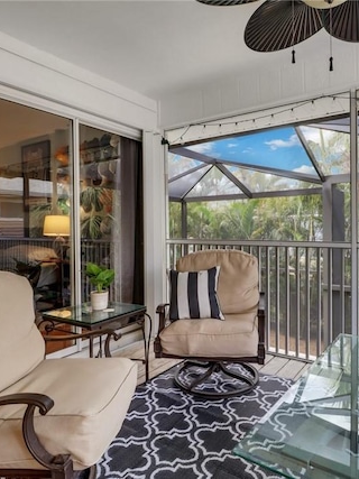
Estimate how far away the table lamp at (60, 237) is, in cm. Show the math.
Endpoints: (61, 214), (59, 259)
Actual size ≈ 39.6 cm
Size in the image = √((61 − 59)² + (259 − 214)²) = 45 px
Focal length ≈ 340 px
Distance from the camera = focal length × actual size ÷ size in the image = 340 × 39.6 ÷ 45 = 299.2 cm
